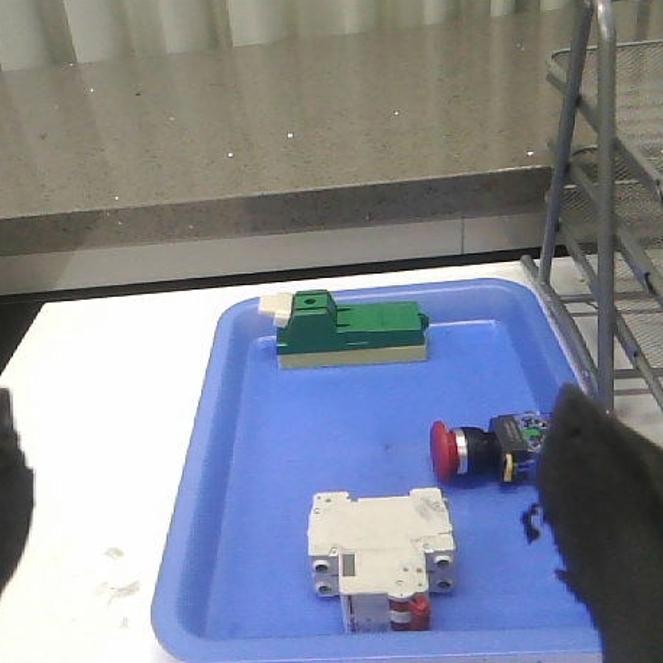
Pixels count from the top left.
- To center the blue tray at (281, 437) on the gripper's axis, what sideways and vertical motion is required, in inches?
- Left by 0.1 in, down by 7.9 in
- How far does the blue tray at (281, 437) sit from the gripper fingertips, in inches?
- About 15.2 in
